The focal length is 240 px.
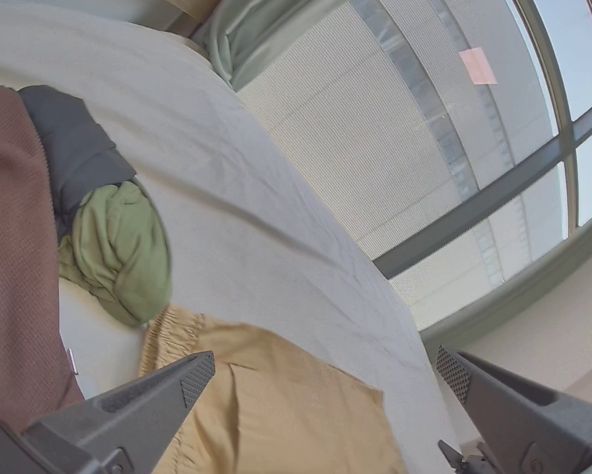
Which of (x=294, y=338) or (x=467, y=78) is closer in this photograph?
(x=294, y=338)

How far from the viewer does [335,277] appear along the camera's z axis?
0.650m

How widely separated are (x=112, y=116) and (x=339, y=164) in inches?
41.91

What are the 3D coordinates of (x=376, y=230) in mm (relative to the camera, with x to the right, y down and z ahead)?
(487, -41, 1402)

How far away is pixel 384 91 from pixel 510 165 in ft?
3.246

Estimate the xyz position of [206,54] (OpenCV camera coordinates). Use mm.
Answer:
(-365, -701, 764)

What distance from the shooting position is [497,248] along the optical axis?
1338 millimetres

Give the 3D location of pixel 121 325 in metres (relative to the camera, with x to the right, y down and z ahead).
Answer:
(-0.152, 0.075, 0.175)

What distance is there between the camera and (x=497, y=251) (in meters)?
1.352

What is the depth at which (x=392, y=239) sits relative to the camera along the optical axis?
1442 mm

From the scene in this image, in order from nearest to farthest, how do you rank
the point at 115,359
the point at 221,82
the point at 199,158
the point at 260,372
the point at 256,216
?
the point at 115,359
the point at 260,372
the point at 199,158
the point at 256,216
the point at 221,82

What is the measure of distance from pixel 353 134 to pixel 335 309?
2.999ft

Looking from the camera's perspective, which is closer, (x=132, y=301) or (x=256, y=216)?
(x=132, y=301)

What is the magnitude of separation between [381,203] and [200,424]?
1.337 m

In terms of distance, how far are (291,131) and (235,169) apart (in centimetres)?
70.5

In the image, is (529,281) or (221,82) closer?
(221,82)

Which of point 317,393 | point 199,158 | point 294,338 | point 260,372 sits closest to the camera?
point 260,372

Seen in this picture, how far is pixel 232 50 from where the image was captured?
784 mm

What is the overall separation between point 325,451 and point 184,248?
0.934 feet

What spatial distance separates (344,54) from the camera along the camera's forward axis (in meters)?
0.900

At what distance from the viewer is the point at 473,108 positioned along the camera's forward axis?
988mm

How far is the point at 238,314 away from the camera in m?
0.294

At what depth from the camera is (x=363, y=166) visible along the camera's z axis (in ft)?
3.918
